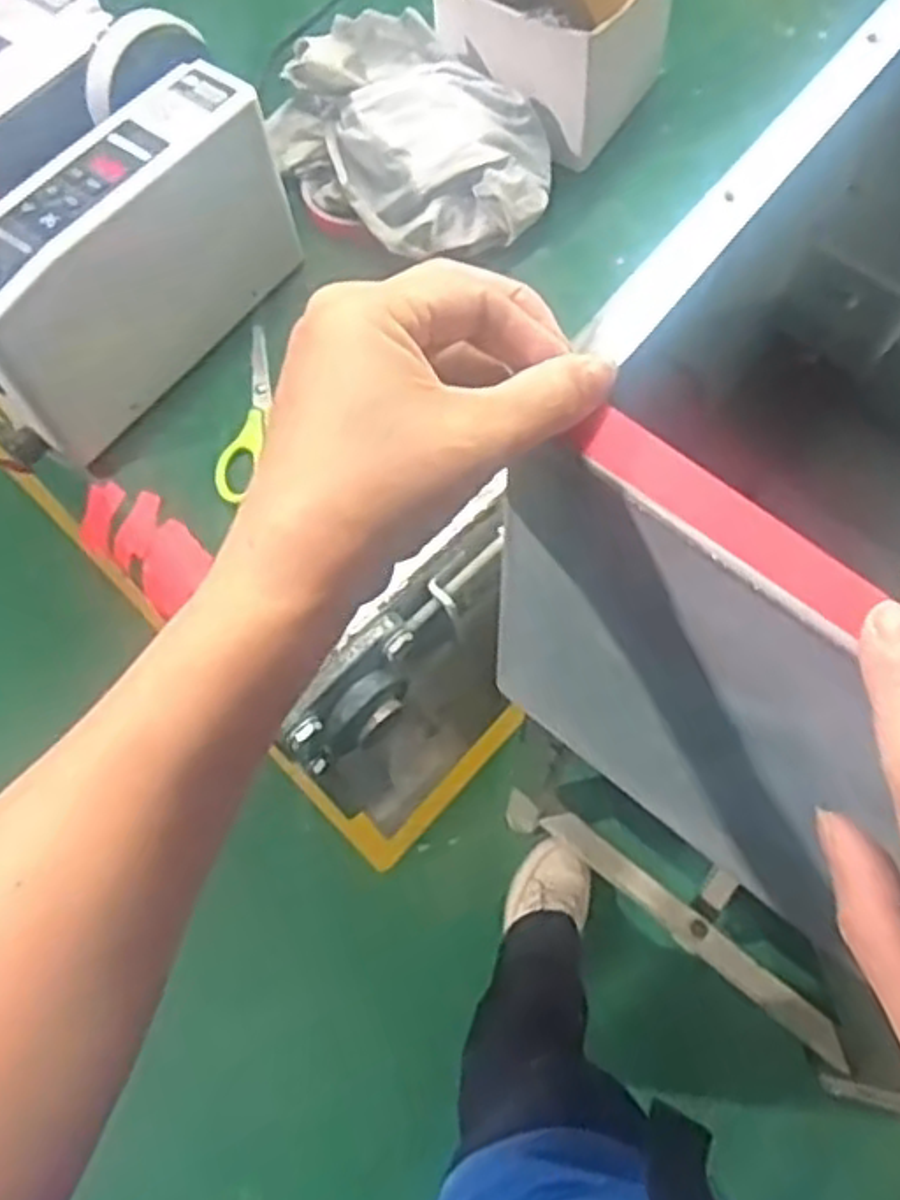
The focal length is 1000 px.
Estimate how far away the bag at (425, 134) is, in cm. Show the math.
Endpoints: (295, 45), (529, 229)
Real size ~ 20.5 cm
Size in the image = sqrt((529 - 295)**2 + (229 - 45)**2) = 298 px
Depth = focal length * real size / size in the image = 1000 * 20.5 / 298 = 68.8 cm
